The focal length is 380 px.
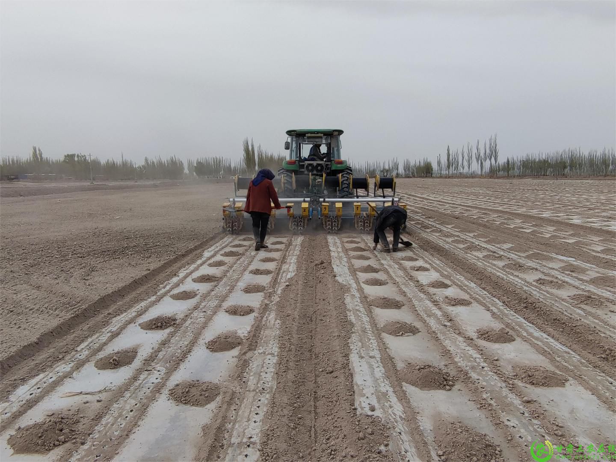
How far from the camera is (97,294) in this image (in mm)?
4246

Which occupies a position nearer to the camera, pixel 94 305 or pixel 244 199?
pixel 94 305

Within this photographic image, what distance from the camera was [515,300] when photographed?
13.4 feet

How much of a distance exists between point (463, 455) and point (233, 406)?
1.32 m

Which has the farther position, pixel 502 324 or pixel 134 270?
pixel 134 270

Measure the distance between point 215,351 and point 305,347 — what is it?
0.71 meters

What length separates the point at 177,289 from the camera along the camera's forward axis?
4539 mm

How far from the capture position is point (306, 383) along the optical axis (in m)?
2.61

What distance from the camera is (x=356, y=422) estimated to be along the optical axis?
7.16 ft

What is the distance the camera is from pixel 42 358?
2959mm

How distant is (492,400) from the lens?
2398 millimetres

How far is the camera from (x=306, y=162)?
403 inches

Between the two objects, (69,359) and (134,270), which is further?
(134,270)

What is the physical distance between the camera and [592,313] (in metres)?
3.68

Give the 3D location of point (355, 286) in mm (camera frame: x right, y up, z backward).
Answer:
(573, -666, -4590)

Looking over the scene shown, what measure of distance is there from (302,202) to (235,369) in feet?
18.5

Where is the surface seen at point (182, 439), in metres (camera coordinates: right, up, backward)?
(-0.69, -1.14, -2.10)

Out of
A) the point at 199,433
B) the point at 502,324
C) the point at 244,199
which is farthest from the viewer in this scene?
the point at 244,199

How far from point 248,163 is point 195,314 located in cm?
3736

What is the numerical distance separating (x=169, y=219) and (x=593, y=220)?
10.7 metres

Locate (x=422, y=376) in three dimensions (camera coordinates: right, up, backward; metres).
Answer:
(0.79, -1.01, -2.64)

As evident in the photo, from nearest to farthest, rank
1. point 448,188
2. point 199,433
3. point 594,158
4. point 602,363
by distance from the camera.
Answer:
1. point 199,433
2. point 602,363
3. point 448,188
4. point 594,158

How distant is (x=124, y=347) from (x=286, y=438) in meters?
1.73
